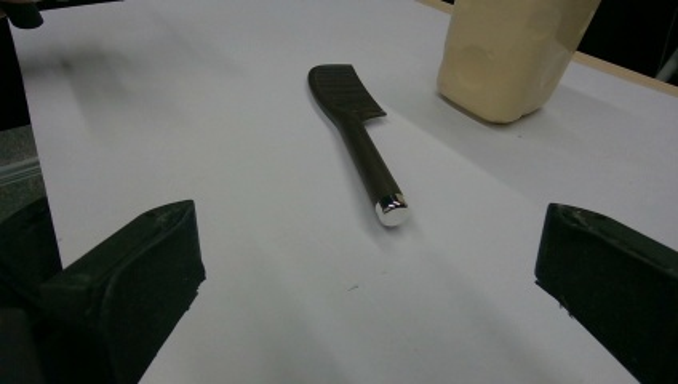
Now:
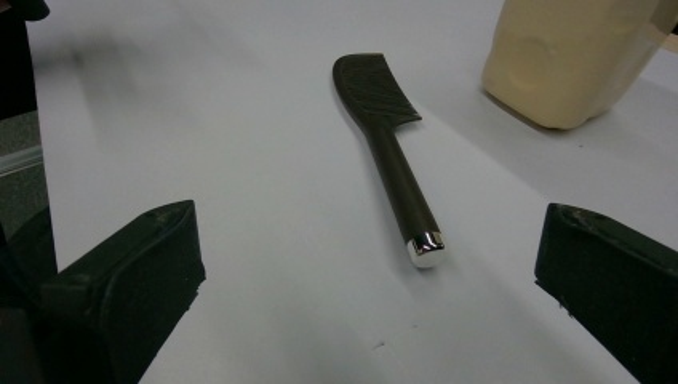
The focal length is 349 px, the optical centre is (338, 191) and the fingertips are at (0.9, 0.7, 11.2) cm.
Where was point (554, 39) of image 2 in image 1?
[490, 46]
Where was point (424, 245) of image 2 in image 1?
[389, 204]
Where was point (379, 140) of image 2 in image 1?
[349, 129]
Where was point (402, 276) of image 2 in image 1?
[371, 234]
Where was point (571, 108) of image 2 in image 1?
[508, 103]
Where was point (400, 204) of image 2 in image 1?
[368, 174]
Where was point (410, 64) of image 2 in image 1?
[377, 74]
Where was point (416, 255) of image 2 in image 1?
[383, 213]
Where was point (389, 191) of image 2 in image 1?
[359, 167]
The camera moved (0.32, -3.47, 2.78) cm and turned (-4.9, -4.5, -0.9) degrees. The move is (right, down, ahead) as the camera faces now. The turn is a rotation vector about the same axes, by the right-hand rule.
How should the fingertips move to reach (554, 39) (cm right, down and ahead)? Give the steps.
In image 1: (490, 46)
Lens distortion: small
Corrected for the turn = (490, 46) rotated by (4.9, 4.5, 0.9) degrees = (534, 6)
Parallax in y = 6 - 39 = -33 px
Pixels from centre = 6 - 191 = -185 px
Depth = (focal length · move down - pixels from centre · move ahead) / parallax = (349 · (-3.47) - (-185) · 2.78) / (-33) = (-1211.03 - (-514.3)) / (-33) = -696.73 / (-33) = 21.1 cm
Right of the camera ≈ 13.2 cm
Down from the camera ≈ -9.3 cm
Offset = (right, down, depth) - fingertips = (13.2, -9.3, 21.1) - (0.9, 0.7, 11.2) = (12.3, -10.0, 9.9) cm
Between the fingers? no
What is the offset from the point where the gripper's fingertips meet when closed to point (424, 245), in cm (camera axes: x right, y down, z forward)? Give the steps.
In image 1: (389, 204)
Lens distortion: small
Corrected for the turn = (389, 204) rotated by (4.9, 4.5, 0.9) degrees = (417, 175)
Parallax in y = 175 - 245 = -70 px
Pixels from centre = 175 - 191 = -16 px
Depth = (focal length · move down - pixels from centre · move ahead) / parallax = (349 · (-3.47) - (-16) · 2.78) / (-70) = (-1211.03 - (-44.48)) / (-70) = -1166.55 / (-70) = 16.7 cm
Right of the camera = (x - centre x) · depth / focal length = (424 - 338) · 16.7 / 349 = 4.1 cm
Down from the camera = (y - centre y) · depth / focal length = (245 - 191) · 16.7 / 349 = 2.6 cm
Offset = (right, down, depth) - fingertips = (4.1, 2.6, 16.7) - (0.9, 0.7, 11.2) = (3.2, 1.9, 5.5) cm
Between the fingers? no
